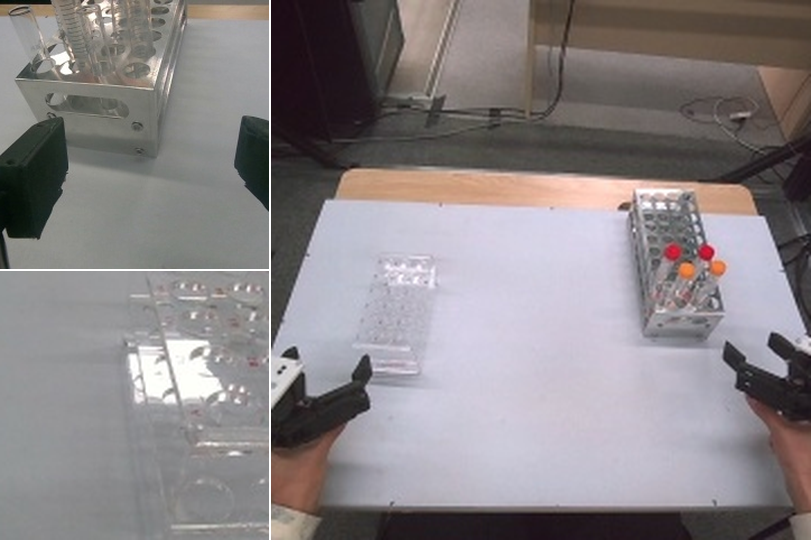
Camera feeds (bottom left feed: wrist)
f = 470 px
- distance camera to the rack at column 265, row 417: 14 centimetres
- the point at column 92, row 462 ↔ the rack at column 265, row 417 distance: 10 centimetres
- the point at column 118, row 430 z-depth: 23 centimetres
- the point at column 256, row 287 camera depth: 20 centimetres
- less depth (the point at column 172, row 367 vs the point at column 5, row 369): The point at column 172, row 367
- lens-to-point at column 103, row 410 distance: 24 centimetres
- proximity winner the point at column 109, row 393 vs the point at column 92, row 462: The point at column 92, row 462
